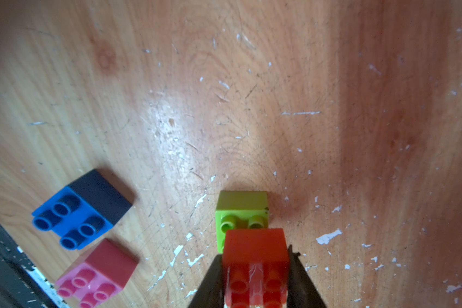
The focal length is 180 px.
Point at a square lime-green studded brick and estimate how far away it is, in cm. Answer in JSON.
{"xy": [242, 207], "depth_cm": 10.9}
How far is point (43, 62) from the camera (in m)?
0.093
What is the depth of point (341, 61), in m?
0.097
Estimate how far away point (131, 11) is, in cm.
8.6
